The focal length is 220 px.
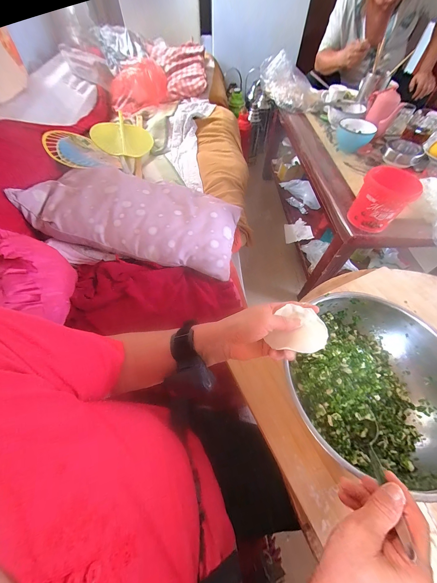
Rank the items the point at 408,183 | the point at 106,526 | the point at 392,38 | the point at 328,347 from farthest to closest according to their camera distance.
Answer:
the point at 392,38
the point at 408,183
the point at 328,347
the point at 106,526

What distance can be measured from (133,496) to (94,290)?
0.489 metres

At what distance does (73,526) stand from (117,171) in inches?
35.35

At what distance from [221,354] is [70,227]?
59.2 centimetres

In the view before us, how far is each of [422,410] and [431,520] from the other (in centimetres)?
14.3

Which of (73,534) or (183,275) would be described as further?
(183,275)

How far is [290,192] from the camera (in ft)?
4.368

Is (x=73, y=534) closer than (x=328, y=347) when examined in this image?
Yes

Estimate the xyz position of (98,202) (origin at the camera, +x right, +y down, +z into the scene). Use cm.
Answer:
(-35.5, -26.2, 65.3)

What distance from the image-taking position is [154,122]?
1170mm

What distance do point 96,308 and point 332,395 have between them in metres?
0.549

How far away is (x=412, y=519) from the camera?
0.206 metres

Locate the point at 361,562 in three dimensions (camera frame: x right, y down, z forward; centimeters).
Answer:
(12.1, 23.1, 18.9)

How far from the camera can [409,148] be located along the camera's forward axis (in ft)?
3.002

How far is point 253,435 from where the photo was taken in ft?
1.491

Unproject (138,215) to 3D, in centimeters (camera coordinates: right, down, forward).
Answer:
(-22.9, -21.7, 63.7)

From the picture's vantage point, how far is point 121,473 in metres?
0.212

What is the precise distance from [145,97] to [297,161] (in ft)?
3.015

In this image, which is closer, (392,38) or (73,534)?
(73,534)

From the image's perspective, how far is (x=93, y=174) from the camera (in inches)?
29.47

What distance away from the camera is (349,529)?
206 millimetres

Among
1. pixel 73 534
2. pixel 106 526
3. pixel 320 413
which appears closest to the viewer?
pixel 73 534

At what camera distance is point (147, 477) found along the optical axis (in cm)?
23.9
